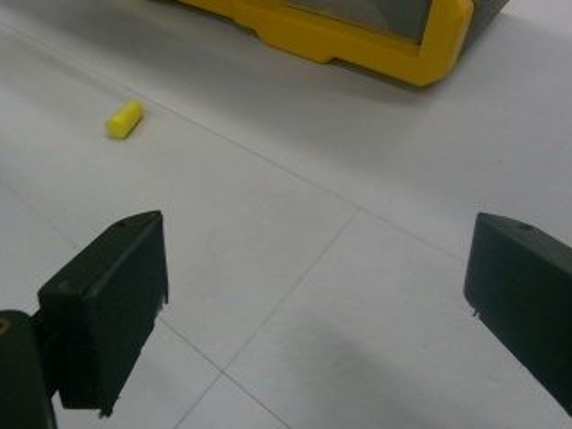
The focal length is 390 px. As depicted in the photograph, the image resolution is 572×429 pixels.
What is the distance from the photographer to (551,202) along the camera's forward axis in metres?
0.182

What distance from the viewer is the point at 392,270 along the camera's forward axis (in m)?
0.160

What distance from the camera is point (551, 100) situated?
0.759 feet

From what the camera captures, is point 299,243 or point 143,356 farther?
point 299,243

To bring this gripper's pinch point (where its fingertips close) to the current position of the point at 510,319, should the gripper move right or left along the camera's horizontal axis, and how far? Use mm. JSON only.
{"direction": "right", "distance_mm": 40}

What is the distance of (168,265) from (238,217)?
3.8 cm

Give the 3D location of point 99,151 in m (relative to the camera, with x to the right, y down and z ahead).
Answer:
(-0.101, -0.034, 0.208)

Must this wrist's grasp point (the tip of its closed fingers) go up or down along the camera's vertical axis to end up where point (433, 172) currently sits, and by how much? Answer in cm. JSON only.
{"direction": "up", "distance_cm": 2.7}

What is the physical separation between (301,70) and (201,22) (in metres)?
0.105

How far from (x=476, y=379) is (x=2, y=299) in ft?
0.593

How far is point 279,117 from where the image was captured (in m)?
0.225

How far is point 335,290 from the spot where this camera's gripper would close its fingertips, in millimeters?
49

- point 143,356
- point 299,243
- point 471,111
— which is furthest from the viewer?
point 471,111

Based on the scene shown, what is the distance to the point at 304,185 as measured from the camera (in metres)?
0.191

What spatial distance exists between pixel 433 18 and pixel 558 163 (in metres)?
0.097

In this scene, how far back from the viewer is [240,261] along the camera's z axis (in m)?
0.163

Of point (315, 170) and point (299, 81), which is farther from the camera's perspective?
point (299, 81)

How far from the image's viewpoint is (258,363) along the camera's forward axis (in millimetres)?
136

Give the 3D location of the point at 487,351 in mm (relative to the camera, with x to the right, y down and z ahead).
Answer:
(71, 49, 139)

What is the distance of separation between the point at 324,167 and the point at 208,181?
2.32 inches

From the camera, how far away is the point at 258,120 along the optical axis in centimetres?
22.3

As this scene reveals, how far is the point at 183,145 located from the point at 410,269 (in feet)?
0.434

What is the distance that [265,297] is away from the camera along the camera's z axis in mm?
153

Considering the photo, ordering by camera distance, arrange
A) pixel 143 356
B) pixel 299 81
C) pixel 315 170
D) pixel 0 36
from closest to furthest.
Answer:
pixel 143 356
pixel 315 170
pixel 299 81
pixel 0 36

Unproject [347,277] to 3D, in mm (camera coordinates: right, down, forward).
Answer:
(25, 26, 158)

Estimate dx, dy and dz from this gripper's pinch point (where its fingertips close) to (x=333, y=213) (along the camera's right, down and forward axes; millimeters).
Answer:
(15, -7, 67)
